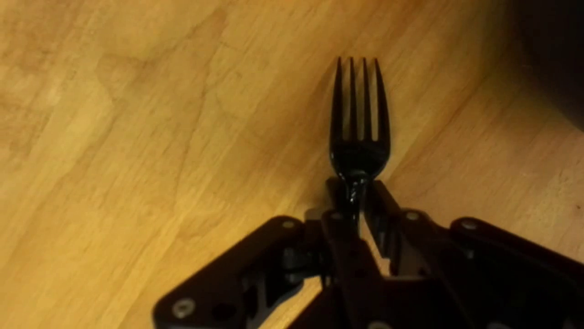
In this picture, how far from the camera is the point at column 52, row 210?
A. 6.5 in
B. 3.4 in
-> A.
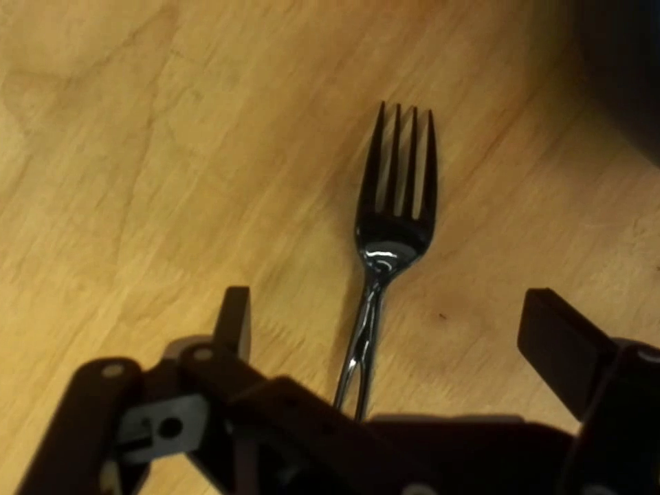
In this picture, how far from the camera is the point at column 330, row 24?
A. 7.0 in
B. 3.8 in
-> A.
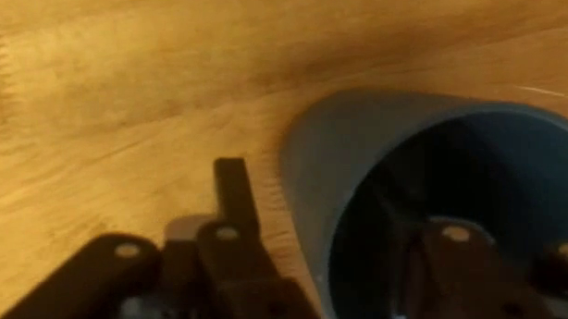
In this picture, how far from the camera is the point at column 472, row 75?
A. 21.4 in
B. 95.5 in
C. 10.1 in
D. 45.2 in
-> C.
